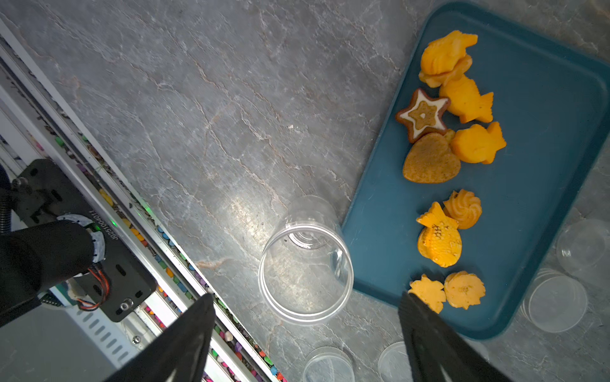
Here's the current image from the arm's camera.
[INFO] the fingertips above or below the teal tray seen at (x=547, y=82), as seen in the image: Below.
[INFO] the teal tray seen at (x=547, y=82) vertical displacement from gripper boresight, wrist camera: 77 millimetres up.
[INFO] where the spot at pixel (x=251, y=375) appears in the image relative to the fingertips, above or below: Below.
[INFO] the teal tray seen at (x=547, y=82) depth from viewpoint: 229 millimetres.
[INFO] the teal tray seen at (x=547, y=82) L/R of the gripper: Right.
